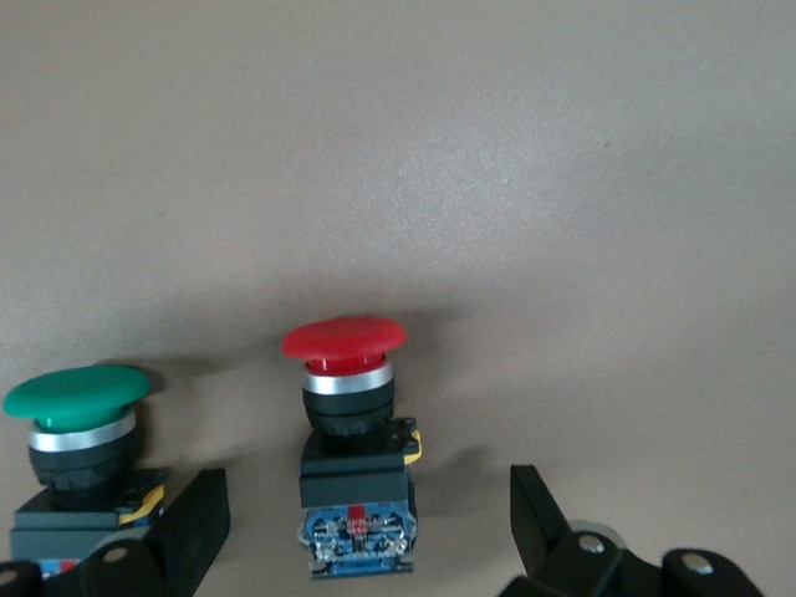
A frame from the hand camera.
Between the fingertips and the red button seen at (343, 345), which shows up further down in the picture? The fingertips.
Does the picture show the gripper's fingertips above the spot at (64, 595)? Yes.
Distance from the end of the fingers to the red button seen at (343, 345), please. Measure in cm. Approximately 4.8 centimeters.
